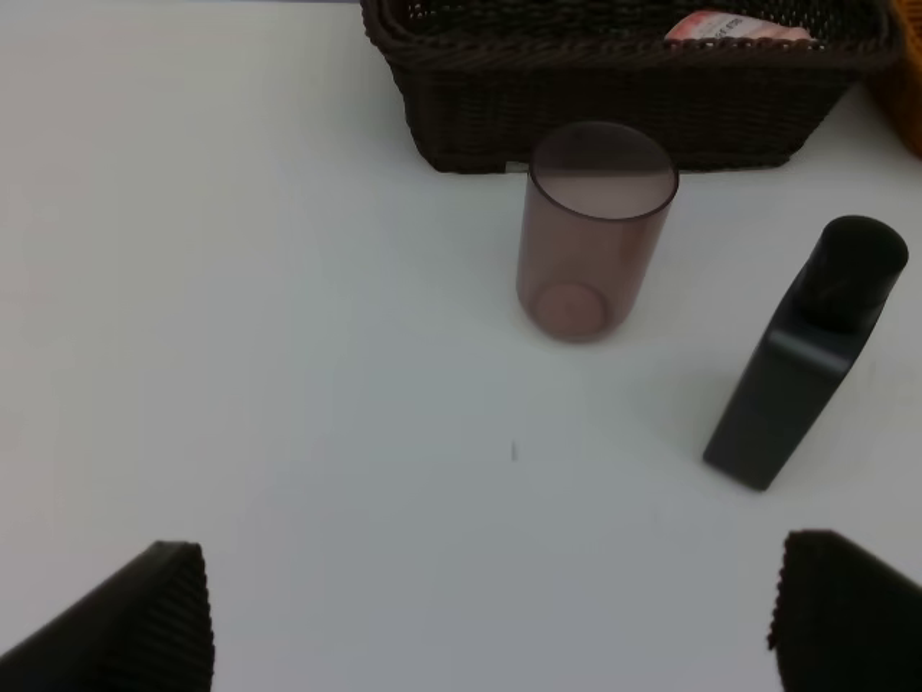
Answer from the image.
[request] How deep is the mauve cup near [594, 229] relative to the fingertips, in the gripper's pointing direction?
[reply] 270 mm
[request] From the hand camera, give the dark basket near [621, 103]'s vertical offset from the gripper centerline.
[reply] up 12 mm
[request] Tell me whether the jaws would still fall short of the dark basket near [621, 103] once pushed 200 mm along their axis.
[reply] yes
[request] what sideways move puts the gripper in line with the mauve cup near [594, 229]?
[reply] right 53 mm
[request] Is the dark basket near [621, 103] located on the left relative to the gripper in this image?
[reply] no
